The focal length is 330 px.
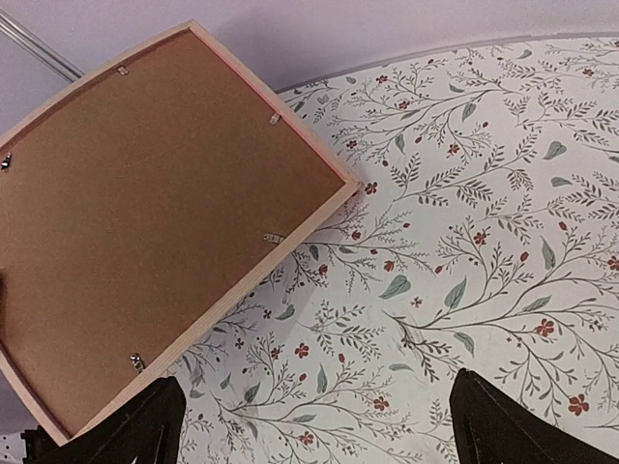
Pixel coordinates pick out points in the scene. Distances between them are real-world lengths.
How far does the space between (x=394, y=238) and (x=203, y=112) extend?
24.9 cm

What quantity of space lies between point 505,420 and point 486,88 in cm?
40.5

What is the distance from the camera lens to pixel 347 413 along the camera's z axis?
0.283 m

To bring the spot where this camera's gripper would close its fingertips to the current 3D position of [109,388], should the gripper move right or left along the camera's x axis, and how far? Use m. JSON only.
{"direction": "left", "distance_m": 0.188}

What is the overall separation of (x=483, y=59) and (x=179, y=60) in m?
0.398

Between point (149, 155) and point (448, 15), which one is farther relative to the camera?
point (448, 15)

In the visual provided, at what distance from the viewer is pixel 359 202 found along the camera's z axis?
381 mm

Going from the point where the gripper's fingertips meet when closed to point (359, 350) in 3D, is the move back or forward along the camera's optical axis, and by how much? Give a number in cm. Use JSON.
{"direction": "forward", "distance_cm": 21.4}

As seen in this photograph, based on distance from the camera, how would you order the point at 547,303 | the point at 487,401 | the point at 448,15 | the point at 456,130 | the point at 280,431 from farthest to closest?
1. the point at 448,15
2. the point at 456,130
3. the point at 280,431
4. the point at 547,303
5. the point at 487,401

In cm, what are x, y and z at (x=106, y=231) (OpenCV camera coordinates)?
(-20.1, 0.1, 28.2)

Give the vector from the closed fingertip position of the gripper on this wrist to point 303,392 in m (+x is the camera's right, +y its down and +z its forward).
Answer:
(-0.010, 0.118, 0.223)

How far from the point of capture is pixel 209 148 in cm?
33.2

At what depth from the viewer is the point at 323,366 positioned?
0.318 m

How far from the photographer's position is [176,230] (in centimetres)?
30.9

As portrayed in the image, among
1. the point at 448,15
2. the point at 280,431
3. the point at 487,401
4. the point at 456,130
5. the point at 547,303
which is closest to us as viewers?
the point at 487,401

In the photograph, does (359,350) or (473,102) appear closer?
(359,350)

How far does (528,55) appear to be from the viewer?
0.332m

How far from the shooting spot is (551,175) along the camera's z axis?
0.268 m

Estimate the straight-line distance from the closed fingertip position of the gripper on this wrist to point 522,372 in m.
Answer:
0.226

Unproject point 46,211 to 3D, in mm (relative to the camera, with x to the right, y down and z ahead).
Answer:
(-270, -19, 262)

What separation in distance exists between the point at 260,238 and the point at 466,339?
21.8 centimetres

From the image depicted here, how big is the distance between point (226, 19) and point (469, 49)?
388 millimetres

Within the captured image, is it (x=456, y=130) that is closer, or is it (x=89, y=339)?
(x=89, y=339)

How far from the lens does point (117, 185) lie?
298 mm

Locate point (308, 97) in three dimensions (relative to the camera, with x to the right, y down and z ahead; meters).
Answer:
(-0.006, -0.225, 0.526)

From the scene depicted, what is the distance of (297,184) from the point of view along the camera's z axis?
13.52 inches

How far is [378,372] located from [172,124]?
1.092 ft
